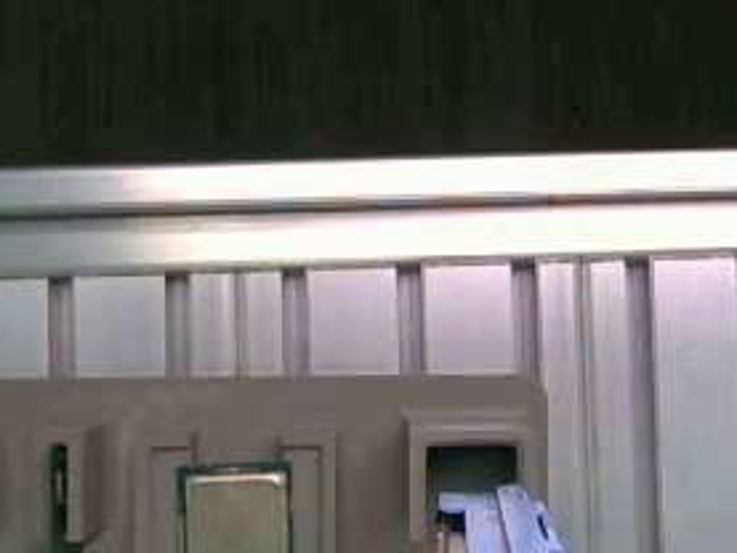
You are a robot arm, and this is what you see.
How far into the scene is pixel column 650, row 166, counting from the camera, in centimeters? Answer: It's roughly 36.1 centimeters from the lens.
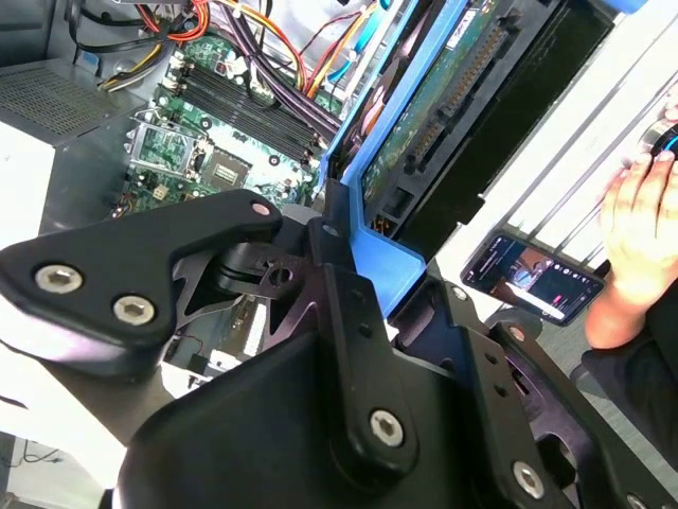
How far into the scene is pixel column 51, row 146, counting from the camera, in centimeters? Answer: It's roughly 28.1 centimeters from the lens.
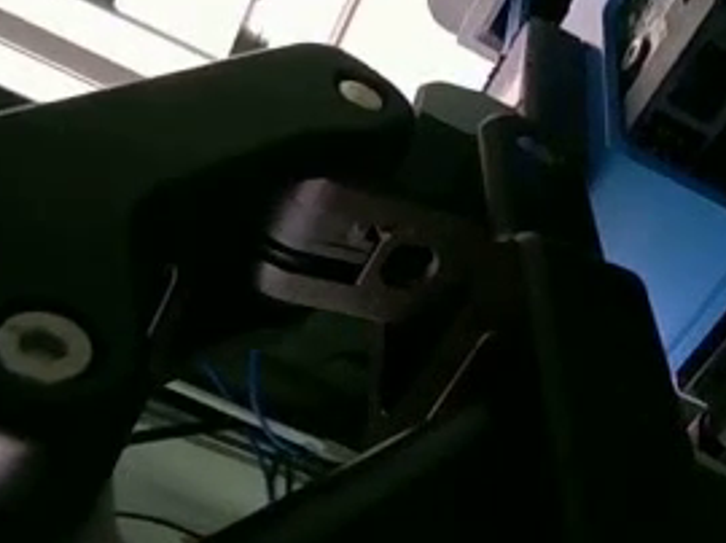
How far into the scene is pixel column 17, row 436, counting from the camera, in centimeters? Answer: It's roughly 6.7 centimeters from the lens.
